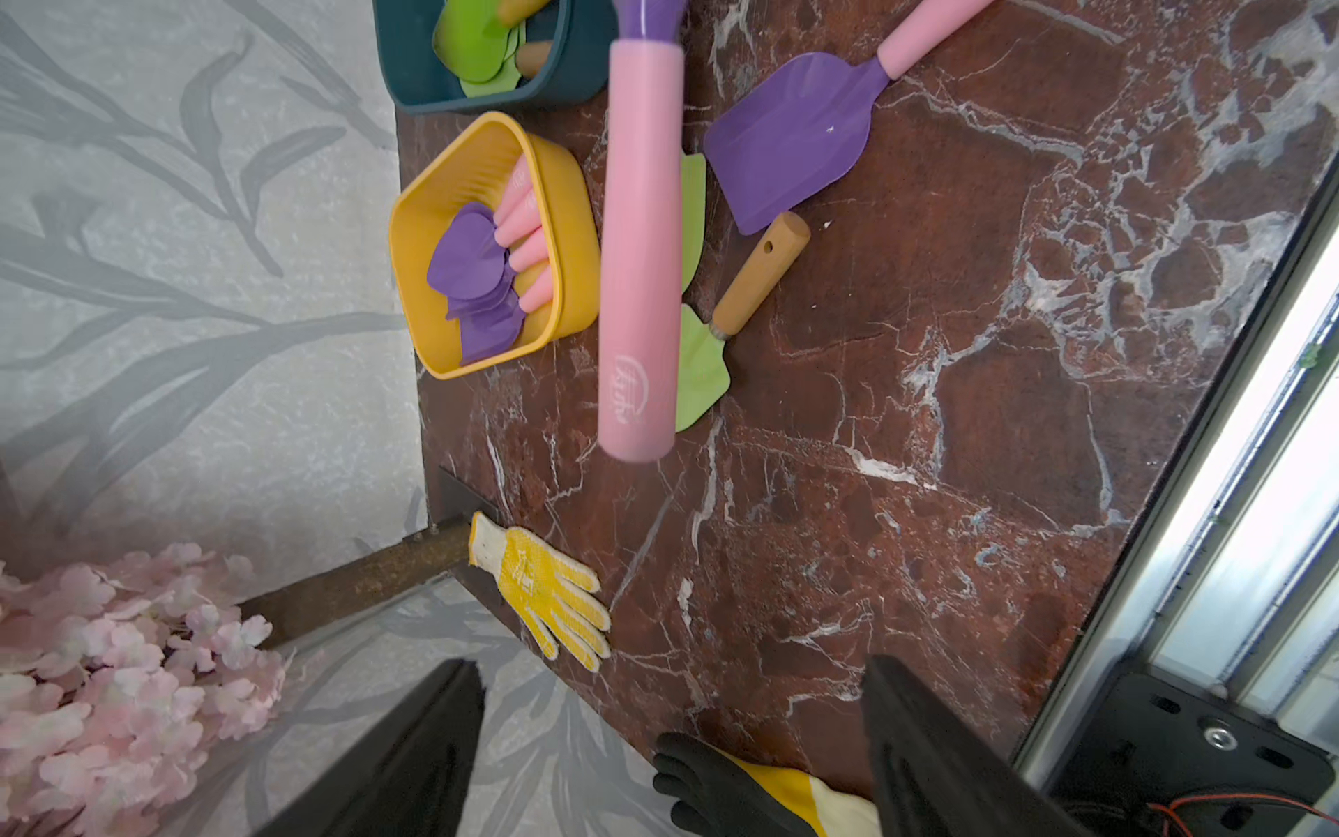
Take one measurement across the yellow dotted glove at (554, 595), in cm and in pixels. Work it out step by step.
Actual size ~ 19.2 cm
Opposite edges: (499, 526), (604, 658)
Size in the image = sqrt((604 - 499)**2 + (658 - 526)**2) = 169 px
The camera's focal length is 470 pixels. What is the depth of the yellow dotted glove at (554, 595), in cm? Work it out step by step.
Distance = focal length * actual size / size in the image = 470 * 19.2 / 169 = 53.4 cm
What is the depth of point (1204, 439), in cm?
20.2
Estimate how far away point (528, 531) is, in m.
0.546
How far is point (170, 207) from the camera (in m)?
0.452
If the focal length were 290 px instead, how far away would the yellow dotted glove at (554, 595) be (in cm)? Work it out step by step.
Distance = focal length * actual size / size in the image = 290 * 19.2 / 169 = 32.9 cm
